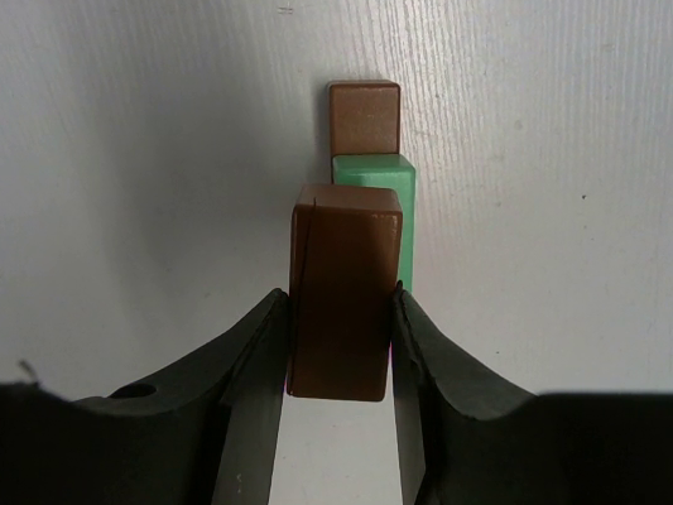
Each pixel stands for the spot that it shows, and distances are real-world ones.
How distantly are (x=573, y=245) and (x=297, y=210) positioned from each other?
0.193 m

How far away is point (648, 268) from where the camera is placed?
0.885 feet

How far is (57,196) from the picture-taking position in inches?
9.45

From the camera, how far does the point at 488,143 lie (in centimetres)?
23.9

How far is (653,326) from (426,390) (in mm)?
272

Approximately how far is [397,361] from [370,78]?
0.147 meters

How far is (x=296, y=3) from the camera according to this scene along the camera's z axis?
213mm

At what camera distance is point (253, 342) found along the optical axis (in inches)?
3.97

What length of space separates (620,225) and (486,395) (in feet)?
0.762

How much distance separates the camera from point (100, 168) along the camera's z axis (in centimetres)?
23.6

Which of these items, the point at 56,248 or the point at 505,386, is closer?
the point at 505,386

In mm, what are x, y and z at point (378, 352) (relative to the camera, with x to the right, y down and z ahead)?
(12, 29, 141)

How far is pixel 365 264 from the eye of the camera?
13.2cm

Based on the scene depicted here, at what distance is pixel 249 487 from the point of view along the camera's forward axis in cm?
9.5

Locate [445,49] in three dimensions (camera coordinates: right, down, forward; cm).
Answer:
(5.0, -9.3, 22.2)

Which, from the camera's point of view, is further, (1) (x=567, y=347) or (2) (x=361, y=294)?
(1) (x=567, y=347)

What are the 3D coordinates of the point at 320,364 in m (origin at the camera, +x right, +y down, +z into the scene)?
(-0.005, 0.032, 0.144)

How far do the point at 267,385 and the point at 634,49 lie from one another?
232mm

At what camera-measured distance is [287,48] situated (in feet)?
0.720

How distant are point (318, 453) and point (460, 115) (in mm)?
215

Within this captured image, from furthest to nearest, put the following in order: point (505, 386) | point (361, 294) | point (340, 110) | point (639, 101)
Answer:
point (639, 101) → point (340, 110) → point (361, 294) → point (505, 386)

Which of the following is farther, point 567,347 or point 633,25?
point 567,347

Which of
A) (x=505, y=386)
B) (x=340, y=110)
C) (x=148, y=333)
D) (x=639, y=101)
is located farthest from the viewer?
(x=148, y=333)
